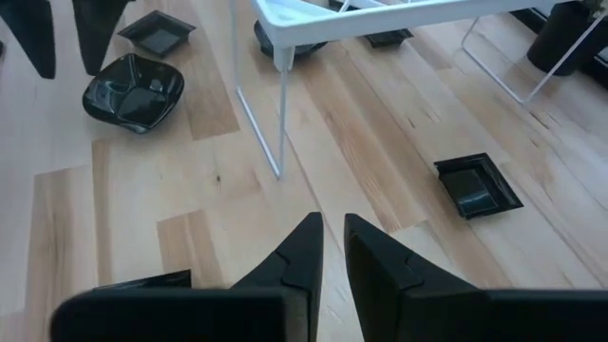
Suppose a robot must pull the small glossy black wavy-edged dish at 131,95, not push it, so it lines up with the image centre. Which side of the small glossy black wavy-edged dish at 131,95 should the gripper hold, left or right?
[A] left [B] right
B
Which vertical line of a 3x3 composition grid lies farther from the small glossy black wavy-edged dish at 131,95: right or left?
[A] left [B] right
B
